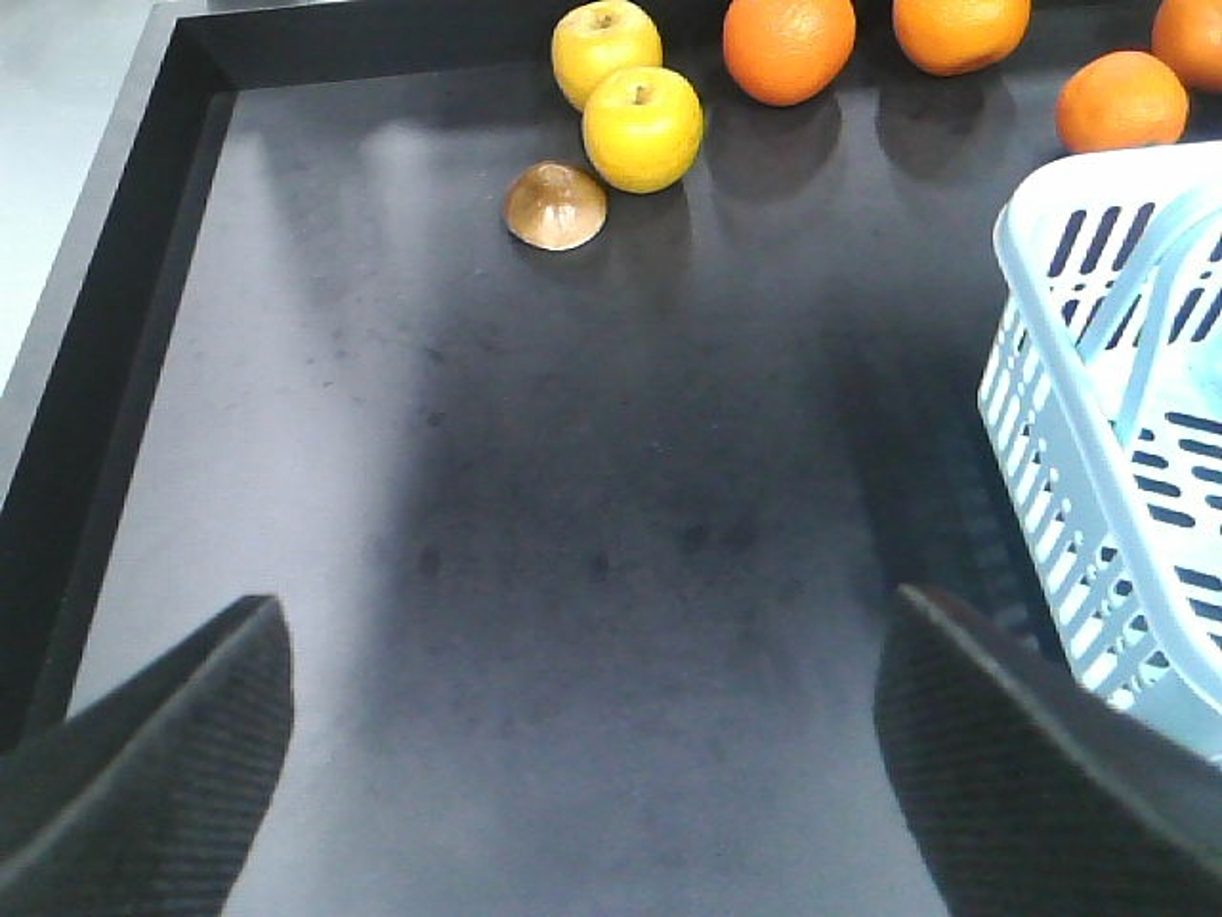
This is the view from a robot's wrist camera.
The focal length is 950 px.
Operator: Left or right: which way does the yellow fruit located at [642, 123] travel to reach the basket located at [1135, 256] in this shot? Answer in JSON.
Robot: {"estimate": "right"}
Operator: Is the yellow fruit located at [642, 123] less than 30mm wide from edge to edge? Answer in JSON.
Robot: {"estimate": false}
